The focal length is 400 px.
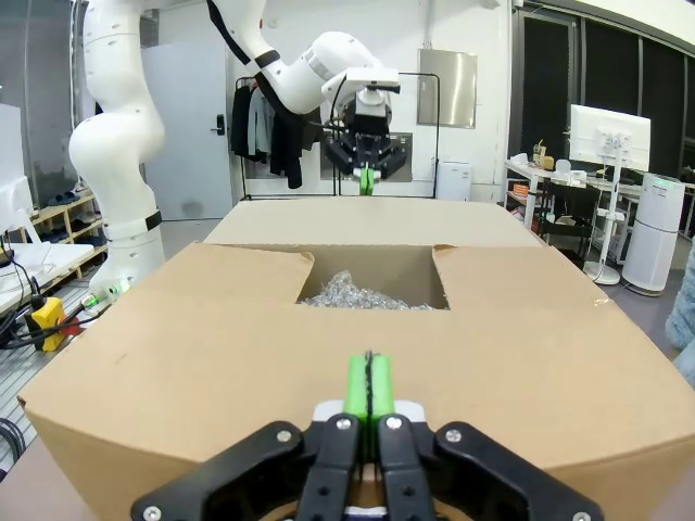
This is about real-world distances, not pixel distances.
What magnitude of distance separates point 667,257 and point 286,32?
344.9 cm

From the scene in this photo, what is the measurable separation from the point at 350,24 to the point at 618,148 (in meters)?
2.332

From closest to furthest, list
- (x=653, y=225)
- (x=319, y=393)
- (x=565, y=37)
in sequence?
(x=319, y=393)
(x=653, y=225)
(x=565, y=37)

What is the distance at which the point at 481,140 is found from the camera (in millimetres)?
3176

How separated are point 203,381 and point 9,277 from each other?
1000 mm

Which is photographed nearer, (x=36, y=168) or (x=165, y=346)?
(x=165, y=346)

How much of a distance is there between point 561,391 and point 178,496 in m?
0.151

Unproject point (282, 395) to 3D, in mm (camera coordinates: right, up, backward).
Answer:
(-22, -50, -152)

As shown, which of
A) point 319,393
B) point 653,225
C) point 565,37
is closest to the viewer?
point 319,393

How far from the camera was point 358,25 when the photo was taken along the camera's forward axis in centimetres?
290.8

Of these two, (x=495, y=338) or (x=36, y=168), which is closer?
(x=495, y=338)

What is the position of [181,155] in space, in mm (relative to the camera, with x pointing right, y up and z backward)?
(-1472, 1094, -3432)

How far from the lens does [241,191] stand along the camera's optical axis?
3543 mm

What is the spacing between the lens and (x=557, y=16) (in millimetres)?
2631

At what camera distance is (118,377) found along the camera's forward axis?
0.161 meters

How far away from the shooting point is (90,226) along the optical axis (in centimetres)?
241.1

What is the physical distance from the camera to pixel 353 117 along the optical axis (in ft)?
1.811

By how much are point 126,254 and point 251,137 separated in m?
2.652

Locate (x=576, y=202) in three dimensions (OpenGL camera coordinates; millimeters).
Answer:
(1634, 474, -2341)

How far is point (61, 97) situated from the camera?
2.588 metres

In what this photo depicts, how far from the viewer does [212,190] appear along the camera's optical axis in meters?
3.537

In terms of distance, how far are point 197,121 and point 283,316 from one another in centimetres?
361.7
